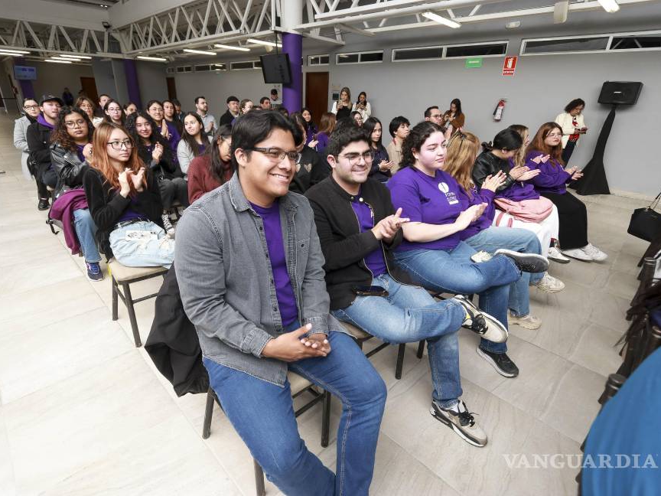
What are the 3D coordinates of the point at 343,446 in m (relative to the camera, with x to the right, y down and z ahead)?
(0.05, 0.71, 1.21)

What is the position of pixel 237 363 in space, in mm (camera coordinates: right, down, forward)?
(-332, 414, 1204)

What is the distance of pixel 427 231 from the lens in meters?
1.91

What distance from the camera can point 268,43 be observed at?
8.40 meters

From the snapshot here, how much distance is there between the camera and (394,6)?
18.0ft

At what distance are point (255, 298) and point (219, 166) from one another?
5.58ft

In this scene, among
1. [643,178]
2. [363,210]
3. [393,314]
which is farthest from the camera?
[643,178]

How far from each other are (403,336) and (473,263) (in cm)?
75

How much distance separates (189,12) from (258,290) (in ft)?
42.0

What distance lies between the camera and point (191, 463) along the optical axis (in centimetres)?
147

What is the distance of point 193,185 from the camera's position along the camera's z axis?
2.68 metres

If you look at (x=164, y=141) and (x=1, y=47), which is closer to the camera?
(x=164, y=141)

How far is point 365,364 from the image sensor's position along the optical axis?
131 centimetres

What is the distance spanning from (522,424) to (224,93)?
1408cm

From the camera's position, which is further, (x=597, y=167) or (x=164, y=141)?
(x=597, y=167)

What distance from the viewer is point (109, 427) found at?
1.61 meters

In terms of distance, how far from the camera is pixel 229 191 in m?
1.25

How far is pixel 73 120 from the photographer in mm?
2801

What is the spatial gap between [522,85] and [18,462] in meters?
8.28

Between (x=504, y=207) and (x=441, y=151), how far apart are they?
4.10 ft

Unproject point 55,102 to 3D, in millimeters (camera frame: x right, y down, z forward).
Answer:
(-3024, -1594, 3715)

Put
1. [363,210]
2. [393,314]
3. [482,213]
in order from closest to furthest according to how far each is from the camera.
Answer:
[393,314]
[363,210]
[482,213]

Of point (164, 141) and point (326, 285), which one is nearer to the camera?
point (326, 285)
